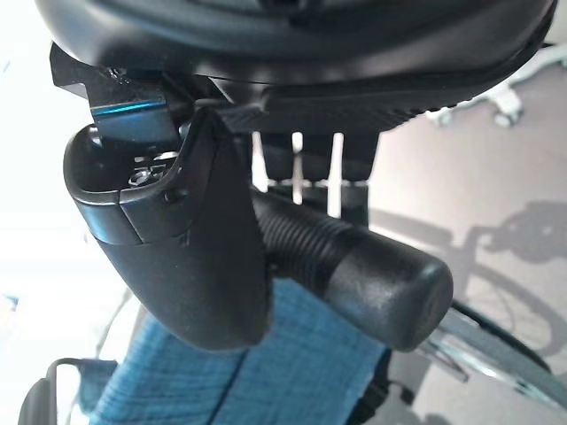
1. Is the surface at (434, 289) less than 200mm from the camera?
yes
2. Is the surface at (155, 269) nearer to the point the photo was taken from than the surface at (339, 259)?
yes
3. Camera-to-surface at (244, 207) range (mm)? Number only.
74
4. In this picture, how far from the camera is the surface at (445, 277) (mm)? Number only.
83
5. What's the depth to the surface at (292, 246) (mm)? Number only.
94
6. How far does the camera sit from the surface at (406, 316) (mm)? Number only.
76
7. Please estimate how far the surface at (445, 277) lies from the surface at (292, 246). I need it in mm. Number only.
49
